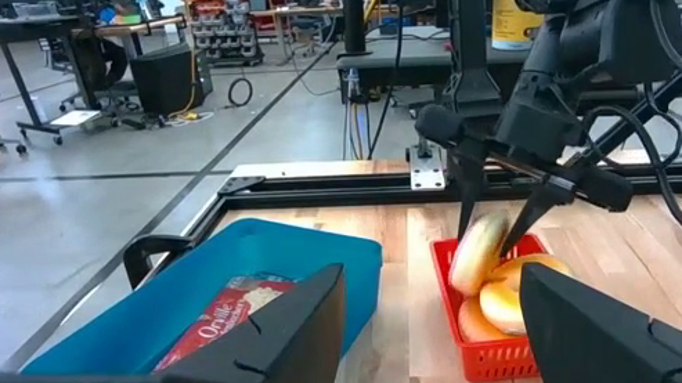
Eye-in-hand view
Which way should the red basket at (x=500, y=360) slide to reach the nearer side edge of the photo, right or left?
right

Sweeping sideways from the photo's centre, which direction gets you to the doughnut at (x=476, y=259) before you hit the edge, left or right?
right

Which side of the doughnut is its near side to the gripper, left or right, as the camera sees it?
left

